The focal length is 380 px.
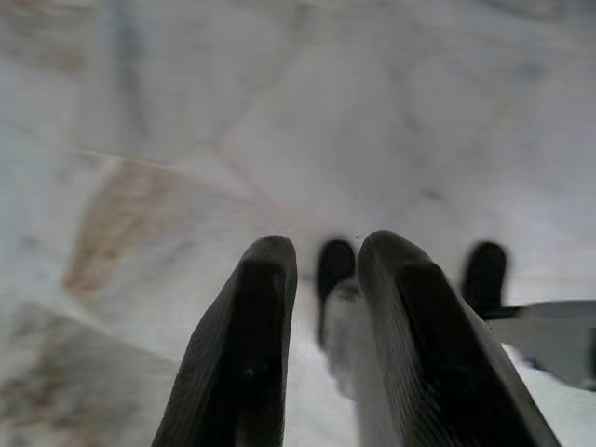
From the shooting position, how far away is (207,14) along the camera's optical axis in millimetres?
715

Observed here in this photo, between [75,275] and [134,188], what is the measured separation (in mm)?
202

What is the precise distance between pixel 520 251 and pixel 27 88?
3.295ft

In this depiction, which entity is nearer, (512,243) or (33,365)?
(512,243)

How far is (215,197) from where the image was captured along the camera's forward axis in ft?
2.176

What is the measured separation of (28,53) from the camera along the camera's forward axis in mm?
779

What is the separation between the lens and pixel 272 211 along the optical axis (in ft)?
2.168

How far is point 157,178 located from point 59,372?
44.3 cm

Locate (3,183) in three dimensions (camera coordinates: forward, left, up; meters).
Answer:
(0.746, 0.590, 0.078)

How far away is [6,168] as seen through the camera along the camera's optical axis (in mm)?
752

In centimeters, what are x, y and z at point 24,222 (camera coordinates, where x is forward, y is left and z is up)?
(72.6, 53.3, 0.2)

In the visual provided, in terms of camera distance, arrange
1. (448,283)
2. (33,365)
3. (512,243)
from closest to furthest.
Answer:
(448,283) → (512,243) → (33,365)

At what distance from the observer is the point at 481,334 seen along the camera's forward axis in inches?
2.54

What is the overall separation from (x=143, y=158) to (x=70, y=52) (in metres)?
0.312

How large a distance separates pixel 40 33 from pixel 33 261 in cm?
47.0

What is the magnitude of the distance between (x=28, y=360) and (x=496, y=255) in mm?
908

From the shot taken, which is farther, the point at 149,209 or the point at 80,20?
the point at 80,20

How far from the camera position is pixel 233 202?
66.2 centimetres

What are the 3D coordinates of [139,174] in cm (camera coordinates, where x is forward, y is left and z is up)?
(68.0, 29.1, 8.7)

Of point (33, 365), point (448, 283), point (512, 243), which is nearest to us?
point (448, 283)

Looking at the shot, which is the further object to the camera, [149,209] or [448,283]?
[149,209]

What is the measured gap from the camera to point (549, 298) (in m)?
0.650

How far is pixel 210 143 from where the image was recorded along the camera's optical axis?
2.178 feet
